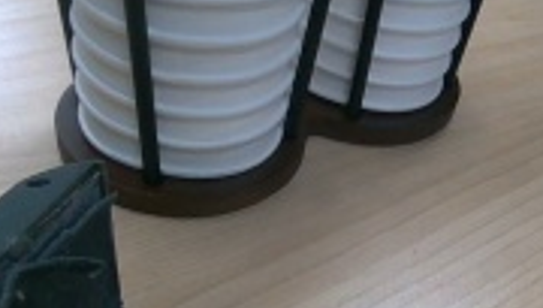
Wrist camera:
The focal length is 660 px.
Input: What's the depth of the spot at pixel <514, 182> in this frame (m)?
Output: I'd say 0.305 meters.
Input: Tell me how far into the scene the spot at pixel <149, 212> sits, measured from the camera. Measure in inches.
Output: Looks like 10.2 inches.
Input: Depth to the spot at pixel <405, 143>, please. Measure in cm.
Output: The camera is 31.5 centimeters from the spot at pixel <405, 143>.
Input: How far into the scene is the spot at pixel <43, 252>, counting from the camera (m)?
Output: Close to 0.083 meters.
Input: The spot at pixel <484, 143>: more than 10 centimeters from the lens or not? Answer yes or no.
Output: Yes.
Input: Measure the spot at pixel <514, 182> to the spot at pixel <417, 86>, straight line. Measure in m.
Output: approx 0.066 meters
